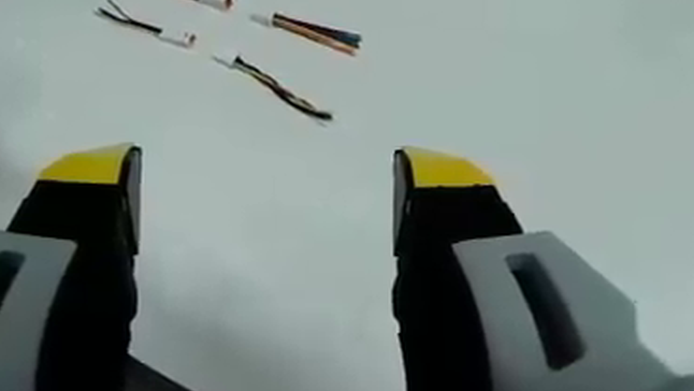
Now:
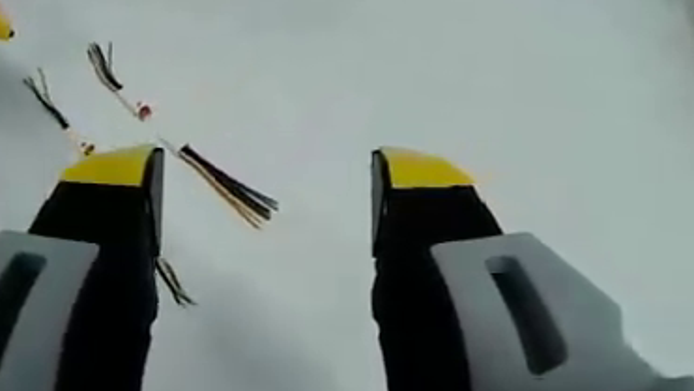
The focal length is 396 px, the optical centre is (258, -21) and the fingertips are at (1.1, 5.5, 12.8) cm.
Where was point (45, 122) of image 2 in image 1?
[134, 34]
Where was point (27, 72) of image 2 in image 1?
[97, 4]
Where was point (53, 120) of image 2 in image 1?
[141, 30]
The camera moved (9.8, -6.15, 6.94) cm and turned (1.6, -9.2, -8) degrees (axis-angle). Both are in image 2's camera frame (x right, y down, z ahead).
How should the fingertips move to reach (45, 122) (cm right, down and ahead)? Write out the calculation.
Match in image 1: (134, 34)
Lens distortion: too large to triangulate
Depth ≈ 24.1 cm
Right of the camera ≈ -15.3 cm
Down from the camera ≈ 10.3 cm
From the fingertips = (right, down, depth) - fingertips = (-15.3, 10.3, 24.1) - (1.1, 5.5, 12.8) = (-16.4, 4.8, 11.3) cm
Between the fingers? no
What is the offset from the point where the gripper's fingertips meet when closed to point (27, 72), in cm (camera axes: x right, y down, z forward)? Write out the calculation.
Match in image 1: (97, 4)
Lens distortion: too large to triangulate
Depth ≈ 28.2 cm
Right of the camera ≈ -19.3 cm
Down from the camera ≈ 7.7 cm
From the fingertips = (right, down, depth) - fingertips = (-19.3, 7.7, 28.2) - (1.1, 5.5, 12.8) = (-20.4, 2.2, 15.4) cm
Between the fingers? no
